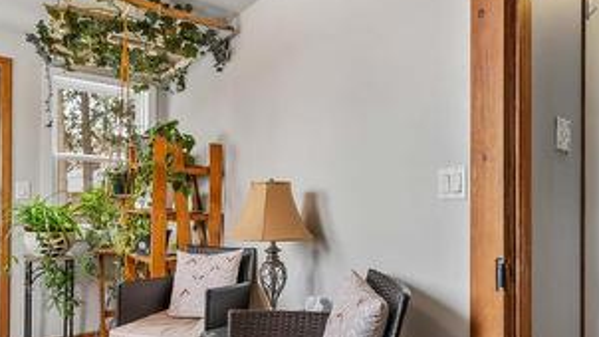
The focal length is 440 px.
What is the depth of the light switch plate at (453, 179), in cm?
155.0
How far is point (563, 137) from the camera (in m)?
1.733
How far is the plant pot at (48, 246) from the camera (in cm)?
303.3
